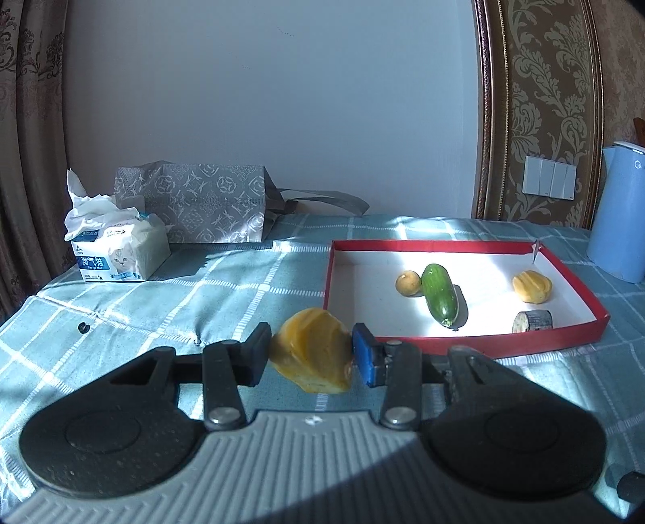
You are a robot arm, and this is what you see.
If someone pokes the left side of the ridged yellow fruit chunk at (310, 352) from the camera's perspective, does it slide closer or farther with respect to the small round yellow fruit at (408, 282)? closer
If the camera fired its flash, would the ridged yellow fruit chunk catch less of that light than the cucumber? no
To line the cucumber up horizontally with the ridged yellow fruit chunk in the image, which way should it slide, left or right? left
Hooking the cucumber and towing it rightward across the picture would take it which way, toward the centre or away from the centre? away from the centre
